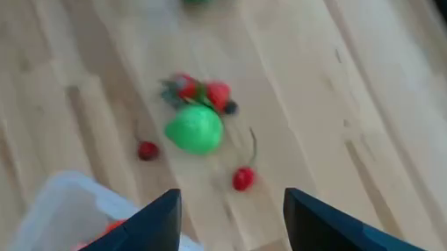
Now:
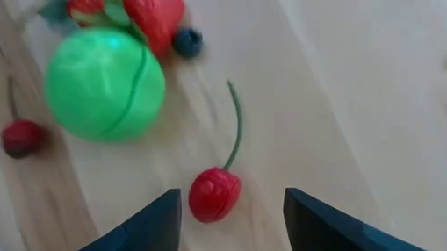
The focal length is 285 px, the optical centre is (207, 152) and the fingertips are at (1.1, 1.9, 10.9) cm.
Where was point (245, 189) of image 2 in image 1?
[258, 176]
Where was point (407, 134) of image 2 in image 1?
[328, 154]
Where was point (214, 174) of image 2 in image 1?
[244, 169]
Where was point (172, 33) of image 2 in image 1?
[225, 105]
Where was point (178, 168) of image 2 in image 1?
[226, 167]
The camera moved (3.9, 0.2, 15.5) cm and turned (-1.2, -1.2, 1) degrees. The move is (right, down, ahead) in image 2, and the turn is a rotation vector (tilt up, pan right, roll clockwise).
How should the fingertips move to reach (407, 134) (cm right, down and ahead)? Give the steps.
Match in image 1: (328, 154)
Lens distortion: small
Corrected for the turn = (328, 154) rotated by (1.2, 1.2, -1) degrees = (335, 146)
Parallax in x = 335 - 407 = -72 px
Pixels from centre = 335 - 207 = 128 px
Depth = (focal length · move right - pixels from centre · move ahead) / parallax = (285 · 3.9 - 128 · 15.5) / (-72) = (1111.5 - 1984) / (-72) = -872.5 / (-72) = 12.1 cm
Right of the camera = (x - centre x) · depth / focal length = (407 - 207) · 12.1 / 285 = 8.5 cm
Down from the camera = (y - centre y) · depth / focal length = (134 - 152) · 12.1 / 285 = -0.8 cm
Offset = (right, down, depth) - fingertips = (8.5, -0.8, 12.1) - (1.1, 1.9, 10.9) = (7.4, -2.7, 1.2) cm
Between the fingers? no
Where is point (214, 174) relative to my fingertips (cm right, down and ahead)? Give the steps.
Match in image 1: (244, 169)
Lens distortion: small
Corrected for the turn = (244, 169) rotated by (1.2, 1.2, -1) degrees = (250, 162)
Parallax in x = 250 - 214 = 36 px
Pixels from centre = 250 - 207 = 43 px
Depth = (focal length · move right - pixels from centre · move ahead) / parallax = (285 · 3.9 - 43 · 15.5) / 36 = (1111.5 - 666.5) / 36 = 445 / 36 = 12.4 cm
Right of the camera = (x - centre x) · depth / focal length = (214 - 207) · 12.4 / 285 = 0.3 cm
Down from the camera = (y - centre y) · depth / focal length = (174 - 152) · 12.4 / 285 = 1.0 cm
Offset = (right, down, depth) - fingertips = (0.3, 1.0, 12.4) - (1.1, 1.9, 10.9) = (-0.8, -0.9, 1.5) cm
Between the fingers? no
